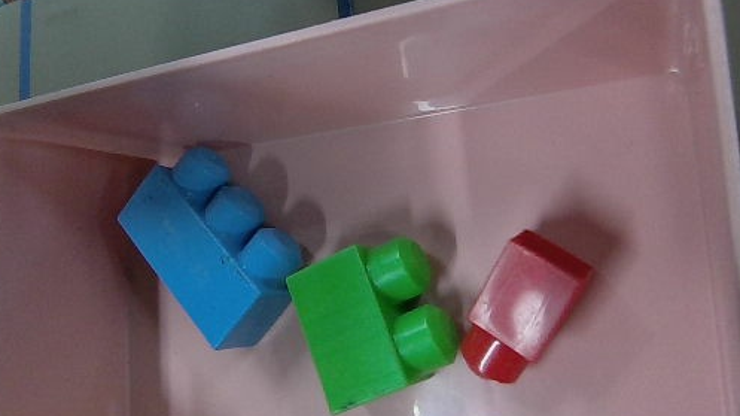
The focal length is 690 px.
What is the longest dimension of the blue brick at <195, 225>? It comes to about 10 centimeters.
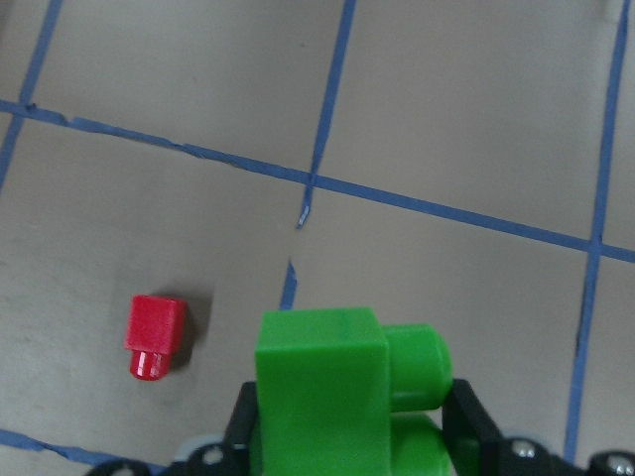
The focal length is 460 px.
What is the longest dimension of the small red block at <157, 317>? It comes to about 6 centimeters.
